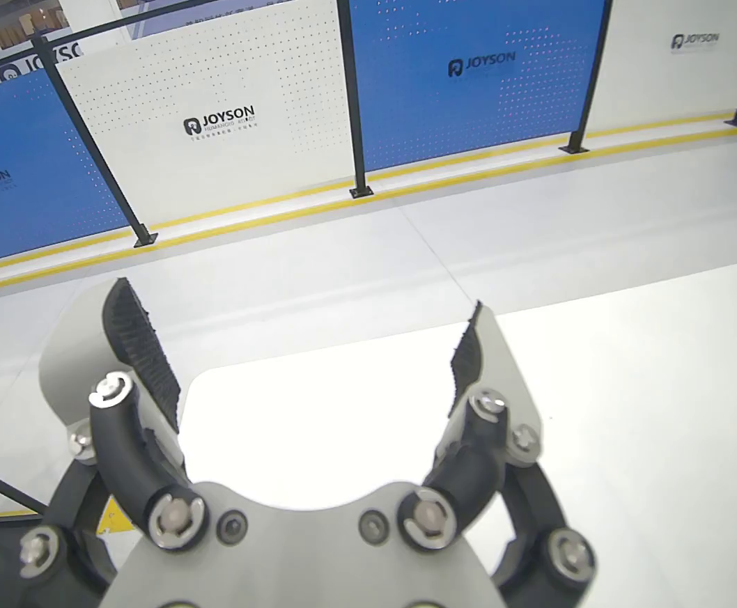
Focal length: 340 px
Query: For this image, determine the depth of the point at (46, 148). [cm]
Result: approximately 151.4 cm
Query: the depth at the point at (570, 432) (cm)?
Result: approximately 37.7 cm
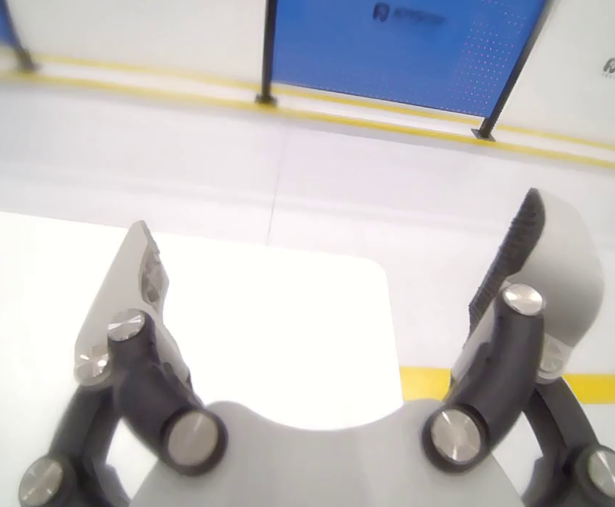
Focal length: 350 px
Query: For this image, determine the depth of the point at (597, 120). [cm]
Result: approximately 205.4 cm
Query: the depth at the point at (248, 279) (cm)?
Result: approximately 45.4 cm
